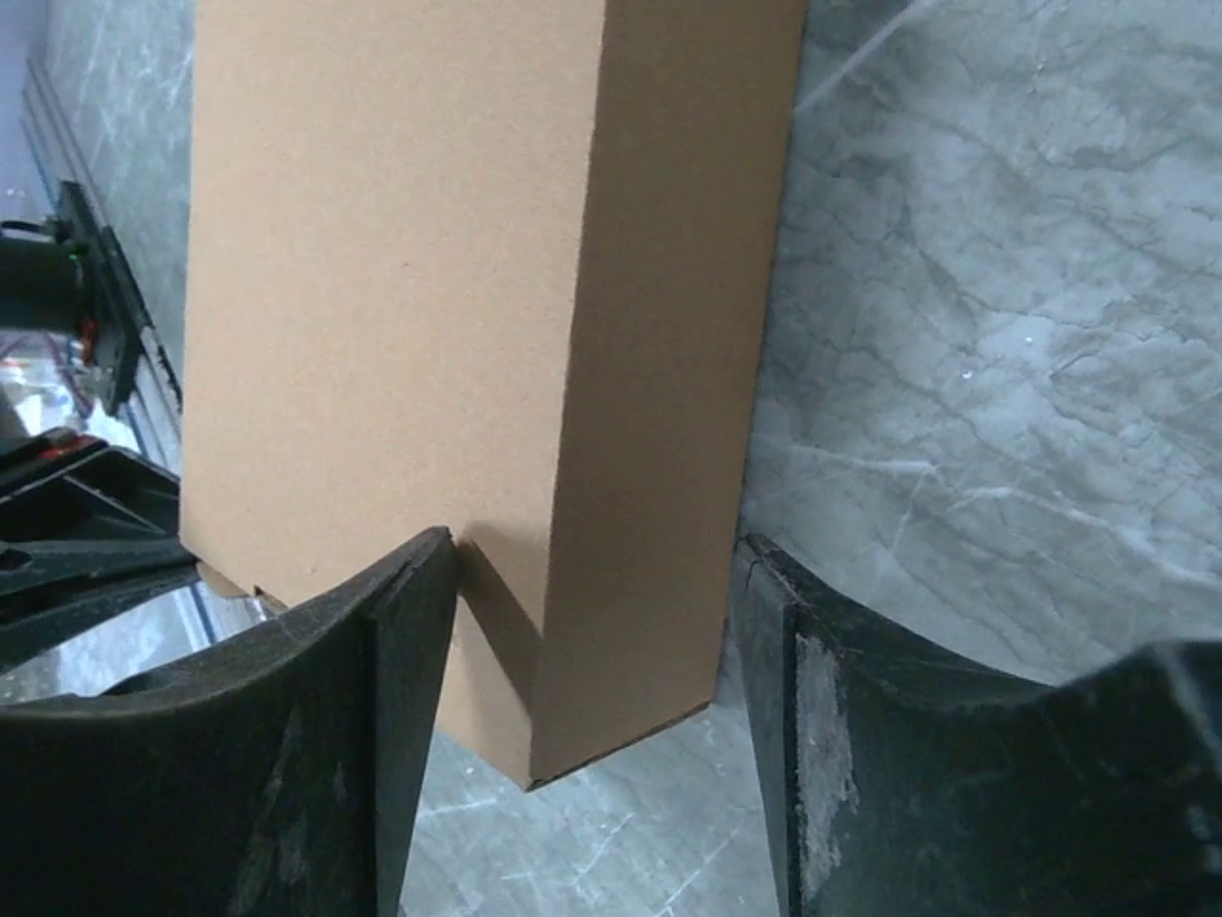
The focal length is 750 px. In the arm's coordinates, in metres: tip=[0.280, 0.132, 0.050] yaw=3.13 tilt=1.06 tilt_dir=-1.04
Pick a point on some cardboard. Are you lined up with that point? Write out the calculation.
Cardboard: at (485, 220)
Spot straight below the gripper: (609, 537)
Gap right in the image: about -0.012 m
Gap up in the image: about 0.060 m
Image right, in the arm's axes = (cos(yaw), sin(yaw)) = (cos(3.13), sin(3.13)) = (-1.000, 0.012)
Image up, in the arm's axes = (-sin(yaw), cos(yaw)) = (-0.012, -1.000)
Move = gap right * image right + gap up * image up = -0.012 * (-1.000, 0.012) + 0.060 * (-0.012, -1.000) = (0.011, -0.060) m
Target = tip + move = (0.280, 0.132) + (0.011, -0.060) = (0.291, 0.072) m
Distance to move = sqrt(0.011^2 + (-0.060)^2) = 0.061 m
Lined up (within 0.02 m)? 0.061 >= 0.02, so no
